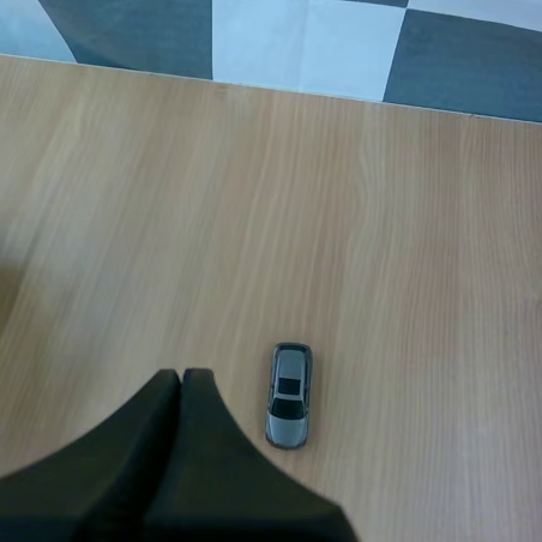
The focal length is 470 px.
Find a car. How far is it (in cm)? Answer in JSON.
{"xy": [287, 422], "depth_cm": 29.0}
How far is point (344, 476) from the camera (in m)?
0.291
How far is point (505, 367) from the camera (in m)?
0.314
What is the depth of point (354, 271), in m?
0.347
